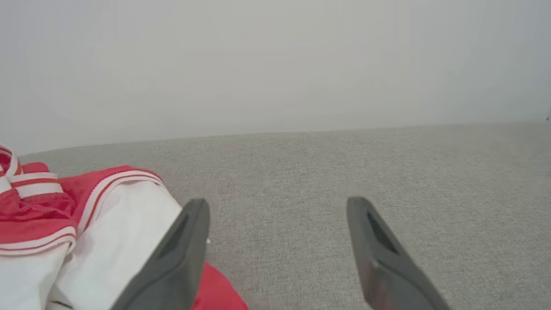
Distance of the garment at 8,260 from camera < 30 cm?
Yes.
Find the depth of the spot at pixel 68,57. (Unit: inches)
21.2 in.
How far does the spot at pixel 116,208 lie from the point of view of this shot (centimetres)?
23.4 cm.
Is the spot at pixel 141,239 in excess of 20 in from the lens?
No.
